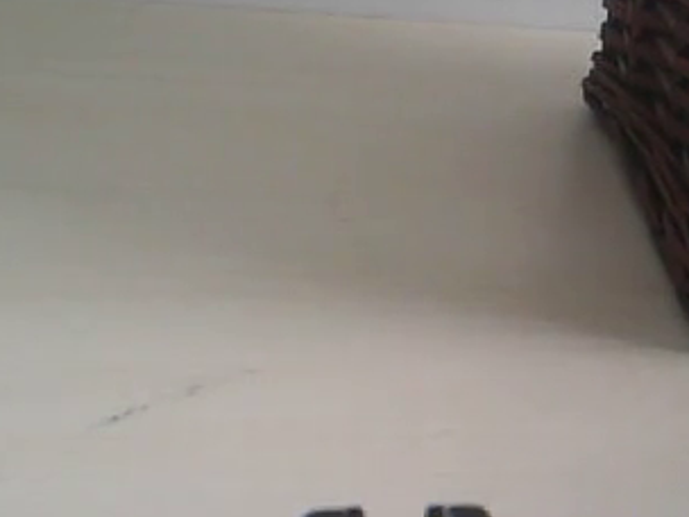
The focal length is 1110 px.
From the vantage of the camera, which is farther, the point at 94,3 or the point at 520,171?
the point at 94,3

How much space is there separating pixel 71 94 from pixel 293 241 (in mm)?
170

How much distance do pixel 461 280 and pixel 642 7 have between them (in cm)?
15.9

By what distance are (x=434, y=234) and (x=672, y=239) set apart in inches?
3.91

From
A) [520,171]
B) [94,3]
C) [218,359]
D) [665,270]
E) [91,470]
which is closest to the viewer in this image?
[91,470]

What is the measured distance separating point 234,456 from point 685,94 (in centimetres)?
22.4

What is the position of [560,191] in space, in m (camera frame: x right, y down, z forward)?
(0.101, -0.031, 0.520)

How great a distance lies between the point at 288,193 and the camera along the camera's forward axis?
0.499 meters

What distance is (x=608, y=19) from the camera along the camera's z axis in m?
0.564

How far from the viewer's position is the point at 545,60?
65.7 centimetres

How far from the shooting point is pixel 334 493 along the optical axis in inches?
13.41

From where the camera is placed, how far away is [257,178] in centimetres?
50.9

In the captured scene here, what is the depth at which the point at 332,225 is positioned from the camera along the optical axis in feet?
1.566

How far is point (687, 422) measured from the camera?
378mm

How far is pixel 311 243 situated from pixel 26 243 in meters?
0.113

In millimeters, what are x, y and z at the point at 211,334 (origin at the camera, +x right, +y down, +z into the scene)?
(-48, 28, 407)

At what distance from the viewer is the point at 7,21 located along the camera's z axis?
63.6 cm

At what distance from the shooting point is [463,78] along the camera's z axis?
624mm

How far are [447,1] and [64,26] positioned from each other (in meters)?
0.231

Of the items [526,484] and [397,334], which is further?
[397,334]

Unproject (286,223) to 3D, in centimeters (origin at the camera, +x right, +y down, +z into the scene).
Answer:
(-2.5, -1.5, 47.7)

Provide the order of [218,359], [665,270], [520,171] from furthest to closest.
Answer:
1. [520,171]
2. [665,270]
3. [218,359]
